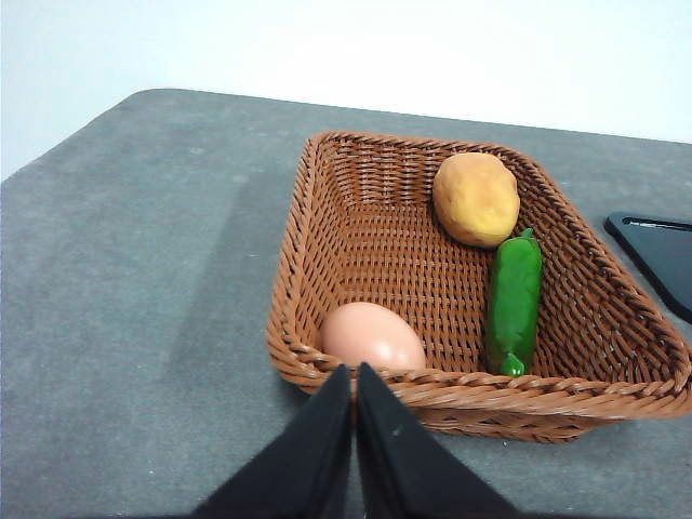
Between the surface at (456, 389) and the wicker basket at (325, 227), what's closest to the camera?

The surface at (456, 389)

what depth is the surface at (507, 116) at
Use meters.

0.711 m

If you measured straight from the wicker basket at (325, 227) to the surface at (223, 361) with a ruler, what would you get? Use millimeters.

115 mm

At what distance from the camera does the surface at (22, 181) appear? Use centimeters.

42.4 cm

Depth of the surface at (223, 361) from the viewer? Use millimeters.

276 mm

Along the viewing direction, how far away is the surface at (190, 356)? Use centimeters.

27.7 cm

